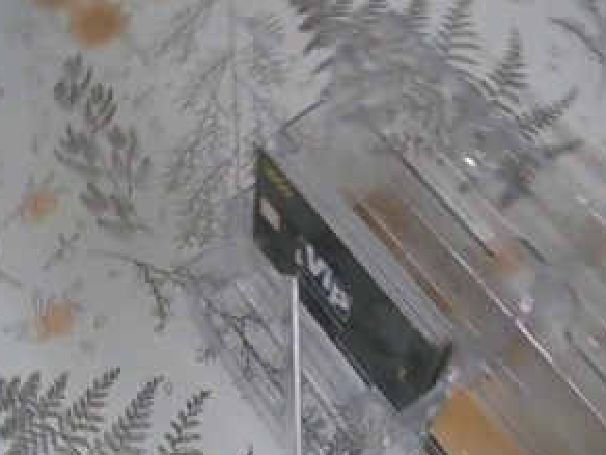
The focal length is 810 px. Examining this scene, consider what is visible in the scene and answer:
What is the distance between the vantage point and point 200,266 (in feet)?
1.113

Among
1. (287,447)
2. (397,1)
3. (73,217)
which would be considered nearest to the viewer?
(287,447)

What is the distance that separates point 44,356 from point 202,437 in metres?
0.075

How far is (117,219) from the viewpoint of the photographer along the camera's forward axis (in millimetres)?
354

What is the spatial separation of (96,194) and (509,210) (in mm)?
178

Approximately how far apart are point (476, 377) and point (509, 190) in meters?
0.137

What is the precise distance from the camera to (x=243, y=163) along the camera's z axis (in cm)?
36.4

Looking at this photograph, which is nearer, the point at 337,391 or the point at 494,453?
the point at 494,453

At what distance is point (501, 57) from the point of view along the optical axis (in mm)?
384

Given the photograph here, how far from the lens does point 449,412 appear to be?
237 mm

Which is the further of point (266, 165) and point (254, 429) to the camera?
point (254, 429)

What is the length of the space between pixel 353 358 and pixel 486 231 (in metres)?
0.093

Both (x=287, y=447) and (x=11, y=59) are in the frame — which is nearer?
(x=287, y=447)

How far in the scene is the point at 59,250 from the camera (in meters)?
0.348

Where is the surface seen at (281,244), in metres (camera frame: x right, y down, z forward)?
(-0.008, 0.006, 0.290)

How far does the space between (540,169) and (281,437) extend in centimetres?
15.9

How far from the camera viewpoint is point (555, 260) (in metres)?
0.329

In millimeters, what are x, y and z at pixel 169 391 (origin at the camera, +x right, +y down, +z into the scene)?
(-52, 64, 312)

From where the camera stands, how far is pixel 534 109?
1.207 feet

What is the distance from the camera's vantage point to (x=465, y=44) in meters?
0.389

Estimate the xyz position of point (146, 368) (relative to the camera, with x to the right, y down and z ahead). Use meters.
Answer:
(-0.062, 0.056, 0.317)

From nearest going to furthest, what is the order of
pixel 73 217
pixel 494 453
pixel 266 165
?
pixel 494 453 < pixel 266 165 < pixel 73 217

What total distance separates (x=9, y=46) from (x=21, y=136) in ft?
0.187
